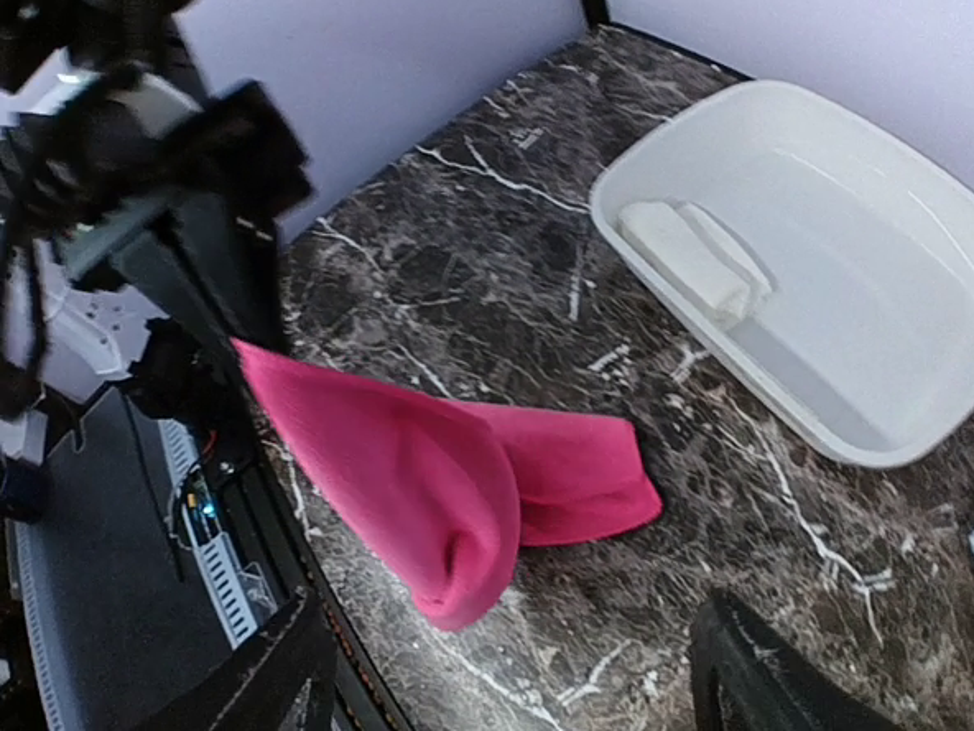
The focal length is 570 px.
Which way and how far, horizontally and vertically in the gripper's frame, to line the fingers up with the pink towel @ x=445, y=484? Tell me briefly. You'd move 3.1 centimetres left and 7.9 centimetres down.
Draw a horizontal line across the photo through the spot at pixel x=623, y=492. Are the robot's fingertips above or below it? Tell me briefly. In the photo, the robot's fingertips are below the spot at pixel x=623, y=492.
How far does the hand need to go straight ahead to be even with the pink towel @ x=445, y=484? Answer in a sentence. Depth-wise, along the approach, the pink towel @ x=445, y=484 lies in front of the fingers by 13.2 centimetres.
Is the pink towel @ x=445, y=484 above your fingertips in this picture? Yes.
